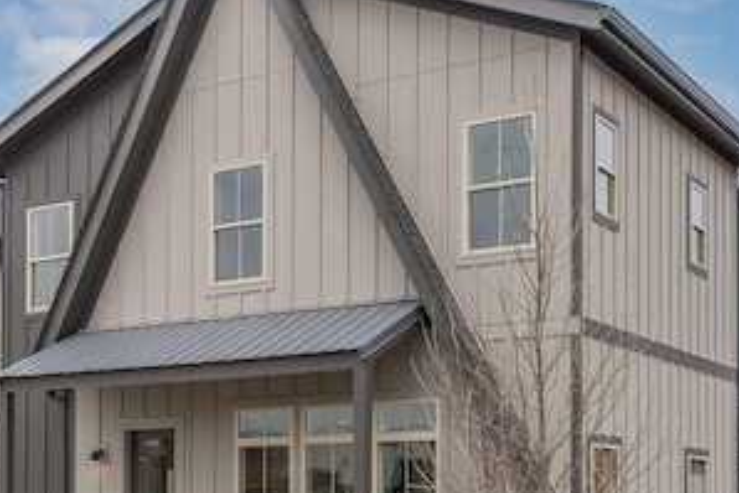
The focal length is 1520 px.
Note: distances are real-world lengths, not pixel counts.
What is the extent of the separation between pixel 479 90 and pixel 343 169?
6.03 feet

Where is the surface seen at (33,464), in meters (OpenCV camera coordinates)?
(-4.52, 2.93, 20.23)

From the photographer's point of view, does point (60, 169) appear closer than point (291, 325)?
No

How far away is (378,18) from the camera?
57.6 ft

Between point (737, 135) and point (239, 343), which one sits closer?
point (239, 343)

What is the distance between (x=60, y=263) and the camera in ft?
67.9

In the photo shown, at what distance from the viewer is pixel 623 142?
17.5 m

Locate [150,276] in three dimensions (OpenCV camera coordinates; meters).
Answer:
(-2.78, 0.38, 19.18)

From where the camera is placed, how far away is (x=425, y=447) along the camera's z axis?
16629mm

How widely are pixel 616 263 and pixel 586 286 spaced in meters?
1.09

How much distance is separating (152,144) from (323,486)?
491 cm

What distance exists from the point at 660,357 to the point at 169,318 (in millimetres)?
6035

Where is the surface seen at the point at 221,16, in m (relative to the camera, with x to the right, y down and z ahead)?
(-1.81, -2.82, 18.70)

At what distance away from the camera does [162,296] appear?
1902 centimetres

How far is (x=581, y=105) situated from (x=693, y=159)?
14.7ft

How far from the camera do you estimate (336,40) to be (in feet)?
58.6

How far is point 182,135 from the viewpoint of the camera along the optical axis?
19.0 m

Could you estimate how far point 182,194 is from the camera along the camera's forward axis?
18.9 metres

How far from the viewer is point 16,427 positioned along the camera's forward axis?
20655 millimetres

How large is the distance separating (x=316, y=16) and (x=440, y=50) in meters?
1.81
